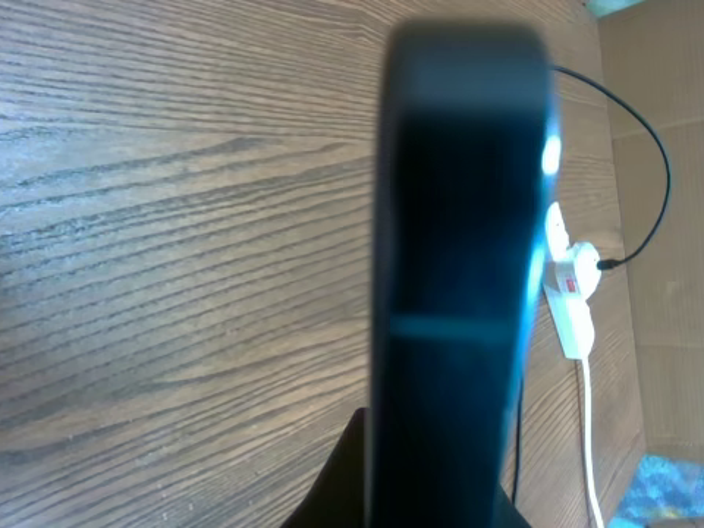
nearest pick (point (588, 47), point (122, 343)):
point (122, 343)
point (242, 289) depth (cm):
27.4
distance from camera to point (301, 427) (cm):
29.5
